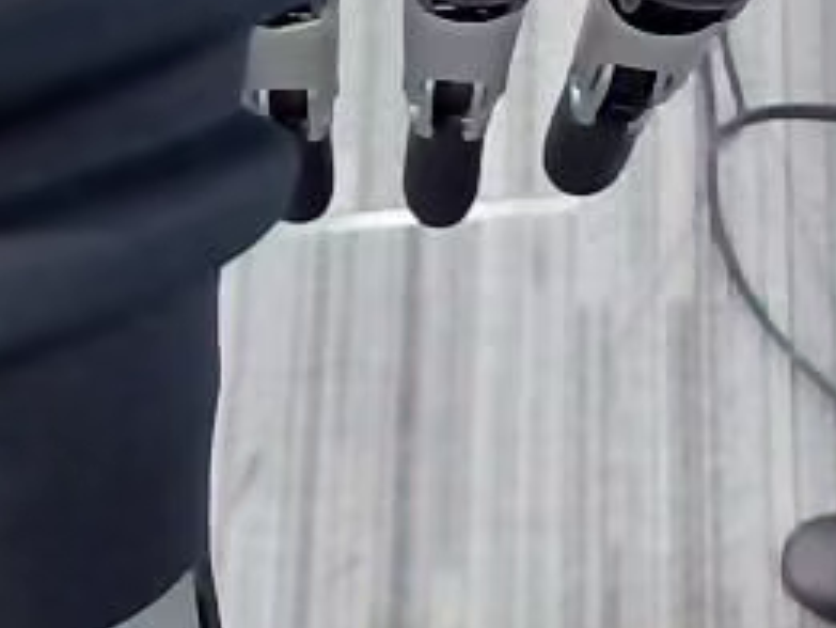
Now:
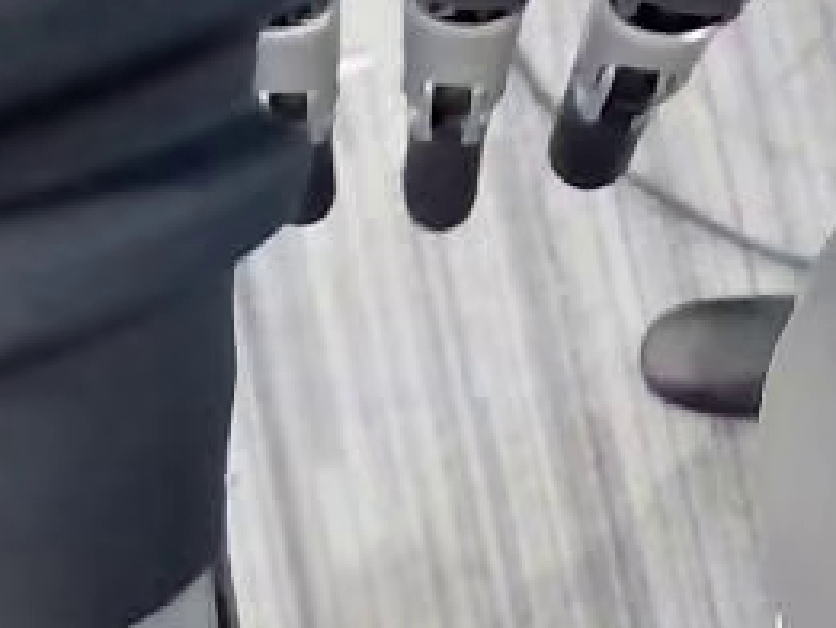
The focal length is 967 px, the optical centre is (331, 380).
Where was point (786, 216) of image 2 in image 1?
out of view
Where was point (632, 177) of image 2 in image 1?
[812, 370]
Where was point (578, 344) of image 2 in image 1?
[723, 516]
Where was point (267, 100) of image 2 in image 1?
on the gripper
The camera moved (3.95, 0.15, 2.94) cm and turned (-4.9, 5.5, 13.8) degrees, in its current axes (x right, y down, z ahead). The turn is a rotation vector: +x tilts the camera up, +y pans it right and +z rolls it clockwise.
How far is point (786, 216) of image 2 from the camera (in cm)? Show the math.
Match in image 1: out of view, so can't triangulate
Estimated depth: about 55.2 cm
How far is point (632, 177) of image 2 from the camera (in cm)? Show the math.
Match in image 1: (812, 370)
Lens distortion: small
Without the rotation = (812, 370) rotated by (4.9, -5.5, -13.8) degrees = (681, 190)
Shift in x = 681 - 632 = 49 px
Pixels from centre = 681 - 331 = 350 px
Depth = (focal length * move right - pixels from centre * move ahead) / shift = (967 * 3.95 - 350 * 2.94) / 49 = (3819.65 - 1029) / 49 = 2790.65 / 49 = 57.0 cm
